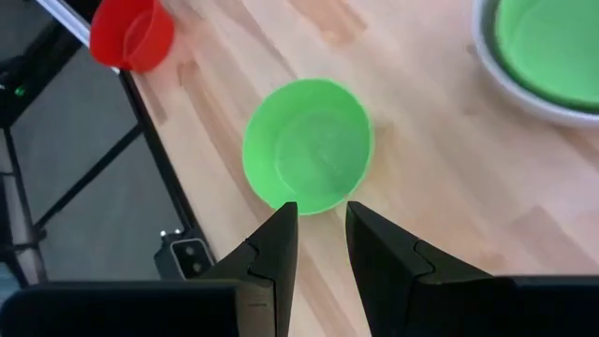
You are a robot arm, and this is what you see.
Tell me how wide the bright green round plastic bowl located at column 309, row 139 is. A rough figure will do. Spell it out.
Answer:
one hundred eighteen millimetres
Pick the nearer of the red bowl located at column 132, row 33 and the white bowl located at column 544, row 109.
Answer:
the white bowl
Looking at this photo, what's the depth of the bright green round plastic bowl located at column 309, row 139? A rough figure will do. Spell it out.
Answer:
three hundred seven millimetres
